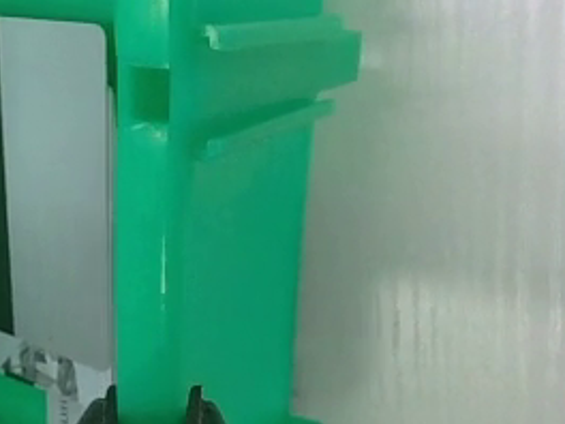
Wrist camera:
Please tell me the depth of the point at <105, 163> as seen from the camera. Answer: about 197 millimetres
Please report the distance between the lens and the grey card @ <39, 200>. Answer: about 207 millimetres
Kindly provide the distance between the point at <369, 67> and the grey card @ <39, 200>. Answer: about 86 millimetres
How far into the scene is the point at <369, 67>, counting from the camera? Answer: about 192 millimetres
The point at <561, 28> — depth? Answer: about 181 millimetres
